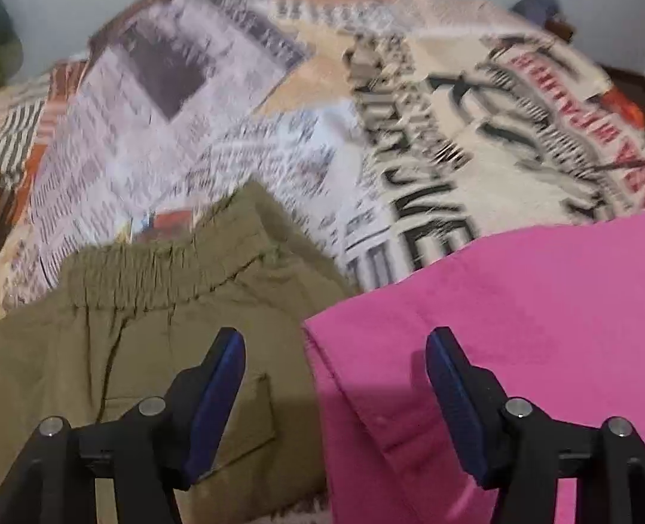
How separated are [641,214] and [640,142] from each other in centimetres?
10.0

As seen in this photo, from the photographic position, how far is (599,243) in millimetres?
186

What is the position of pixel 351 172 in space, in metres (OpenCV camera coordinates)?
(0.020, -0.064, 0.258)

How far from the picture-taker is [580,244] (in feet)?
0.598

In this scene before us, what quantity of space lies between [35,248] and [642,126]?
703mm

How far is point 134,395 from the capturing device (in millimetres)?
190

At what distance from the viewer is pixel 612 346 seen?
143mm

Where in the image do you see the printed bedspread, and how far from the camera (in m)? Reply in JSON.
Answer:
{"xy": [227, 108], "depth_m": 0.288}

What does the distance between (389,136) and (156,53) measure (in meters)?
0.246

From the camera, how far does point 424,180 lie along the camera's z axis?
0.729 feet

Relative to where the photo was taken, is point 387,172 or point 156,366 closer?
point 156,366

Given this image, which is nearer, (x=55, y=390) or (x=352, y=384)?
(x=352, y=384)

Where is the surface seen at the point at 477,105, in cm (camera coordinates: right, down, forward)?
(14.3, -14.3, 29.6)

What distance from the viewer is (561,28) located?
1.743 ft

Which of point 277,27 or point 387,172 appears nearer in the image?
point 387,172

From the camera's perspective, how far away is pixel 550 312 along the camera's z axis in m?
0.152

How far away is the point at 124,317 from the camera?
211 mm

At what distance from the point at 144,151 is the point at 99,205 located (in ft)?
0.202
